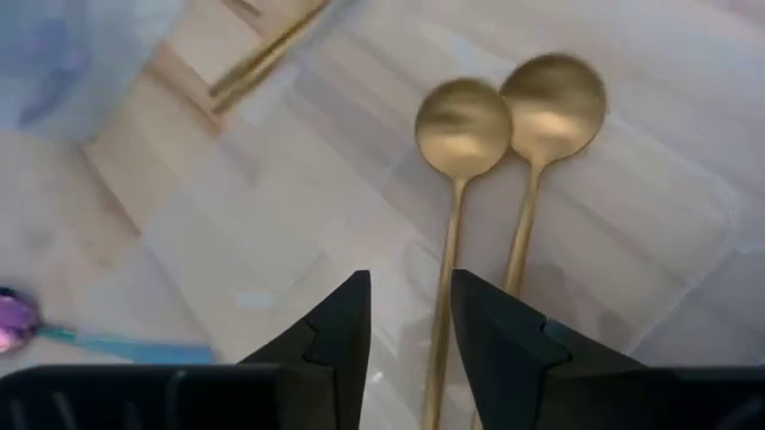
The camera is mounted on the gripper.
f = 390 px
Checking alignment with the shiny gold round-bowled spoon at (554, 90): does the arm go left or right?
right

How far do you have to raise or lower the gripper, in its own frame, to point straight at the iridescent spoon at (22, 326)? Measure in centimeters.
down by 8.9 cm

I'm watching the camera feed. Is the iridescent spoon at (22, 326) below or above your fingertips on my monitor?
below

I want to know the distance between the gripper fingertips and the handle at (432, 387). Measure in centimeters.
7.0 cm

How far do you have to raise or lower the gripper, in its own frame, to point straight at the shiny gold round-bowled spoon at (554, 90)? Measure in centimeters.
up by 5.0 cm

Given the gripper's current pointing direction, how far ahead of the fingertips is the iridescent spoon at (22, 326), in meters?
0.099 m

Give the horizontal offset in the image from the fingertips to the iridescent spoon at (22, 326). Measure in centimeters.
left by 22.8 cm

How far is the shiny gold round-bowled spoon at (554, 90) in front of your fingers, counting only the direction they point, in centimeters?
5.3 cm

